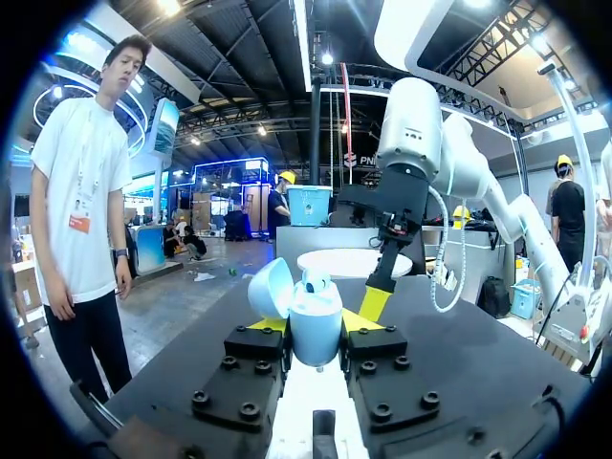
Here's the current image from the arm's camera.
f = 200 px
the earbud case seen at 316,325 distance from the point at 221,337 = 31 centimetres.
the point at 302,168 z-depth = 596 centimetres.
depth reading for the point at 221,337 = 30 centimetres.
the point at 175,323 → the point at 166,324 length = 9 centimetres.
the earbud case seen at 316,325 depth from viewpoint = 9 centimetres.
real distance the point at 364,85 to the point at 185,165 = 603 centimetres.
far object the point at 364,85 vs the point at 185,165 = The point at 185,165.
